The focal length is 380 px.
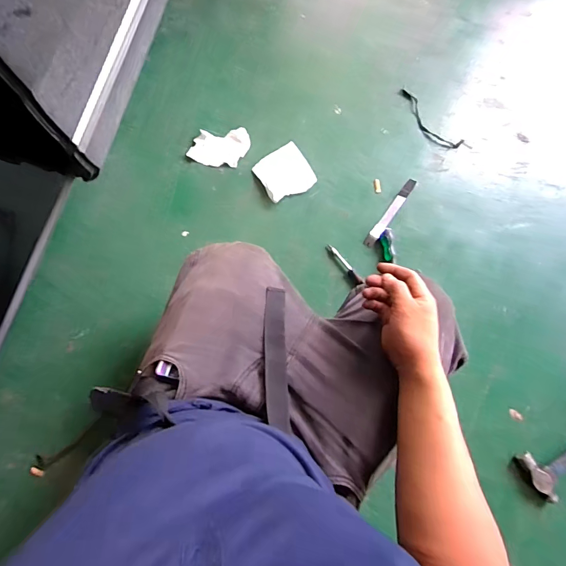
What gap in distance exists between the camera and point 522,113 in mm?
1044

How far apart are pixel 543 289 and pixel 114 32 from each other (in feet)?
3.548

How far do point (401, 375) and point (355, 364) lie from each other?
6.6 centimetres

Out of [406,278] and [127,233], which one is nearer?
[406,278]

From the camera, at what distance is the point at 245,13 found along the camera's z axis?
1.114m

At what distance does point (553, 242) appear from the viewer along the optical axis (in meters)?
0.956

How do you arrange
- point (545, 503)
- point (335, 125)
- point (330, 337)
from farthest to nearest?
1. point (335, 125)
2. point (545, 503)
3. point (330, 337)

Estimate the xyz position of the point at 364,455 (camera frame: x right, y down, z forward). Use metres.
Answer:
(0.107, 0.220, 0.525)

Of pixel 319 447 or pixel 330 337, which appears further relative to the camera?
pixel 330 337

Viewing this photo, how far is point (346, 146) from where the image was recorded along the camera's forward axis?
1.025m

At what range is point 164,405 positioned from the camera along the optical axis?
50.8cm

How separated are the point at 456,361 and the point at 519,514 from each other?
1.644 feet

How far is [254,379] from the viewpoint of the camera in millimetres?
559

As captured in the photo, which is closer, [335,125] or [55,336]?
[55,336]

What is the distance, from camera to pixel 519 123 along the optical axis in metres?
1.028

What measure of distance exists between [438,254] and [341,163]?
352 millimetres

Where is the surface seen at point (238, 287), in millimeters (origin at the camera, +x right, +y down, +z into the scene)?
(-77, 2, 657)

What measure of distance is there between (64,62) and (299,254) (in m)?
0.655

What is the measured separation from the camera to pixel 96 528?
0.285 meters

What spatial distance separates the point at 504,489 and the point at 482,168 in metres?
0.777

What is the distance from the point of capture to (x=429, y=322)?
51.0 centimetres

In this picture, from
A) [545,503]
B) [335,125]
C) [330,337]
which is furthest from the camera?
[335,125]

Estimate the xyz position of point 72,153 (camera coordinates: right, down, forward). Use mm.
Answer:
(-297, -187, 518)
